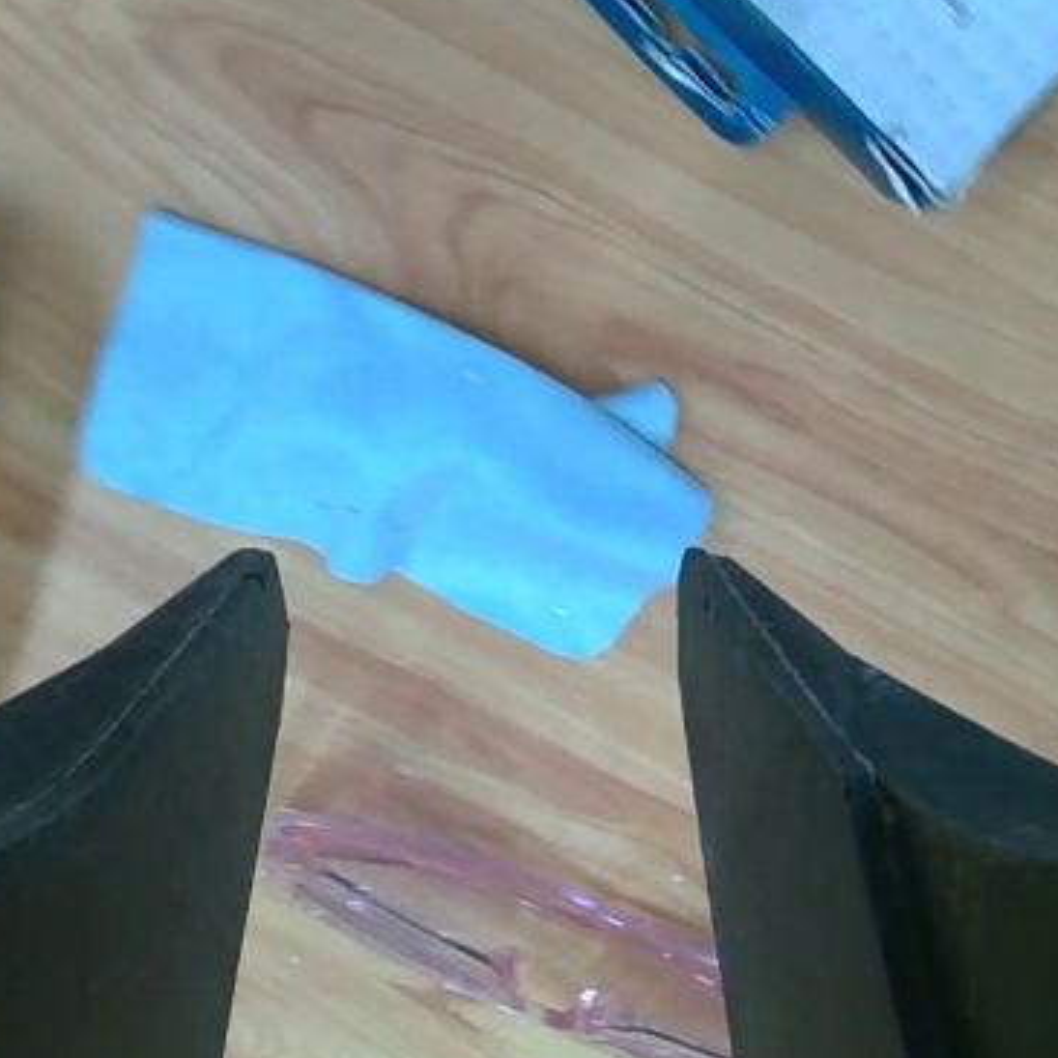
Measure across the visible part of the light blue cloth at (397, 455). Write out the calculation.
Actual span ~ 6.0 cm
Edges: (354, 580), (443, 322)
Apparent span = sqrt((443 - 354)**2 + (580 - 322)**2) = 273 px
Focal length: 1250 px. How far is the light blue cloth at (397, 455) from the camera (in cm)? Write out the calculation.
Depth = focal length * actual span / apparent span = 1250 * 6.0 / 273 = 27.5 cm
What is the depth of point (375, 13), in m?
0.265
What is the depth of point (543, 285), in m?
0.273
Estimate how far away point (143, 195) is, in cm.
27.3
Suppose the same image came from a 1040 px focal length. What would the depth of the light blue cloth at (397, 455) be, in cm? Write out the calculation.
Depth = focal length * actual span / apparent span = 1040 * 6.0 / 273 = 22.9 cm
